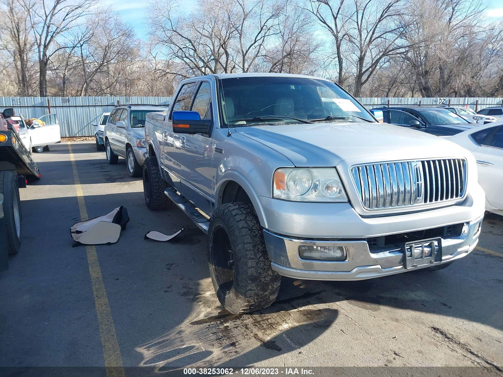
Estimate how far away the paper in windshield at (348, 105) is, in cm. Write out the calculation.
Edge pixels: (332, 99), (361, 111)
Real size ≈ 34.9 cm
Size in the image = √((361 - 332)² + (111 - 99)²) = 31 px
Focal length ≈ 410 px
Distance from the camera = focal length · real size / size in the image = 410 · 34.9 / 31 = 461.6 cm
